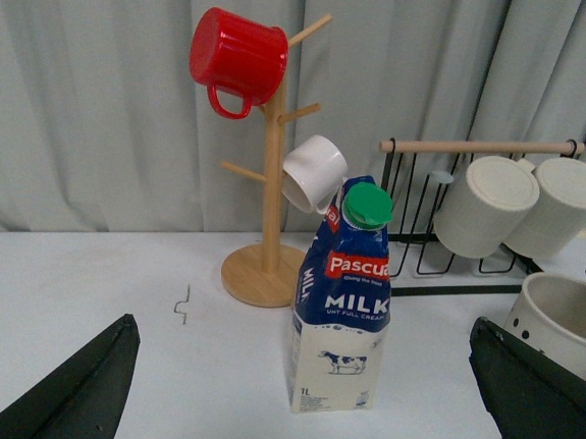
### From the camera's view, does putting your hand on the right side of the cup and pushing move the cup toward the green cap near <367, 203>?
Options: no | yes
no

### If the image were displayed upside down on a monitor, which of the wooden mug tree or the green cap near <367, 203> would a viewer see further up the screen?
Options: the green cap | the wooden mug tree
the wooden mug tree

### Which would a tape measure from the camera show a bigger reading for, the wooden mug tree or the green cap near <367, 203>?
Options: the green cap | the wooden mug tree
the wooden mug tree

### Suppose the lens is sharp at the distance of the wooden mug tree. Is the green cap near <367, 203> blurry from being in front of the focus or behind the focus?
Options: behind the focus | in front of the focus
in front of the focus

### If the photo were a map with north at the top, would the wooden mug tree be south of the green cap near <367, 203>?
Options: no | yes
yes

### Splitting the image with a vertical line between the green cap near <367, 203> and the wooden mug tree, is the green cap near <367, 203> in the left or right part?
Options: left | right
right

